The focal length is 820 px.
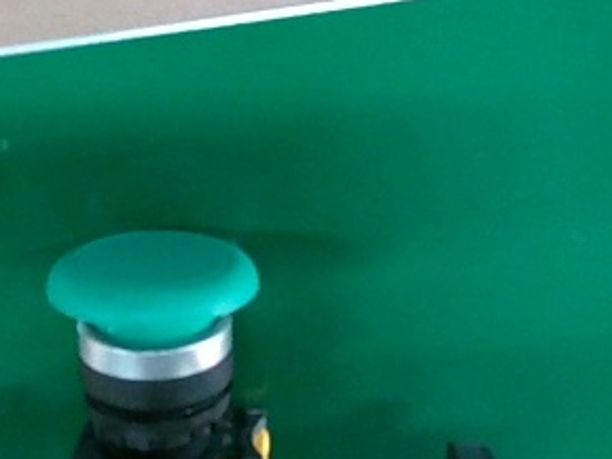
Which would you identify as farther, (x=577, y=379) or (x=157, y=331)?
(x=577, y=379)

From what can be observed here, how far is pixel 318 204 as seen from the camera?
16.7 cm

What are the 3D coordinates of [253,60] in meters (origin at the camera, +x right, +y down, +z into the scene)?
(-0.010, -0.033, 0.158)

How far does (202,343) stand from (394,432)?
5.3 centimetres

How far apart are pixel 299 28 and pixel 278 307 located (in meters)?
0.06

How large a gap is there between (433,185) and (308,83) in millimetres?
33

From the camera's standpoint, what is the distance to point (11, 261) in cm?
16.7

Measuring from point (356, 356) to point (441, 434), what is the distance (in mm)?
26

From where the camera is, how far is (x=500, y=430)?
7.14 inches

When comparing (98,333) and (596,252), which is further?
(596,252)

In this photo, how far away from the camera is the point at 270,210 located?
0.546 feet

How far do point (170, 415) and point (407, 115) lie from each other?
0.07 meters

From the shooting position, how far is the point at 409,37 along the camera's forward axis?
0.520 feet

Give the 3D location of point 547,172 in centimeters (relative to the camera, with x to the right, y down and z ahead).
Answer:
(4.8, -1.2, 16.7)

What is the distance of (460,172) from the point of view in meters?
0.17

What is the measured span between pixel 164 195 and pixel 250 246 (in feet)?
0.07

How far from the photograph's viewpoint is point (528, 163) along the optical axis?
16.6 centimetres

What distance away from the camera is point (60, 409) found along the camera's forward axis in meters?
0.18

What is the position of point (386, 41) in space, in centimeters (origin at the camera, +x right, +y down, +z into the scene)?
(1.6, -3.7, 15.9)

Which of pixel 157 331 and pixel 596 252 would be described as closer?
pixel 157 331

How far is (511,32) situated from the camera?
6.26 inches
